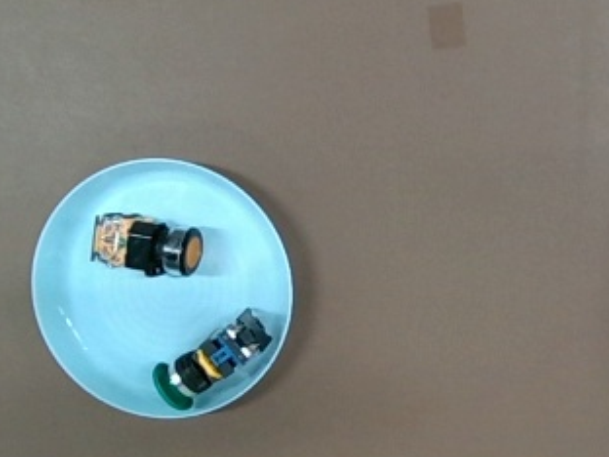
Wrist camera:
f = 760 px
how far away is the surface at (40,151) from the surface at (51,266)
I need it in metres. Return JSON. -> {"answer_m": 0.083}
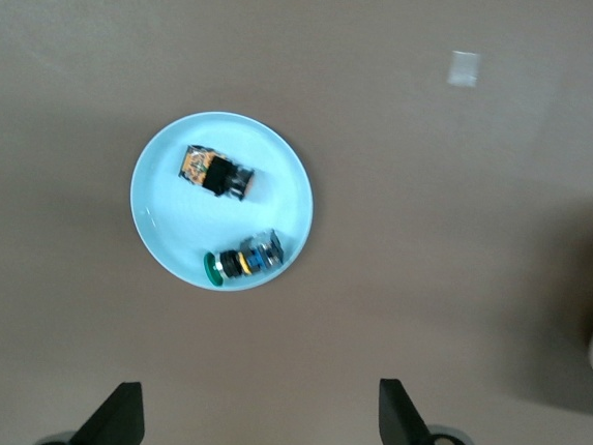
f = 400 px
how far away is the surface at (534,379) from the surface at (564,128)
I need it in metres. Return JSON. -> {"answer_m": 0.292}
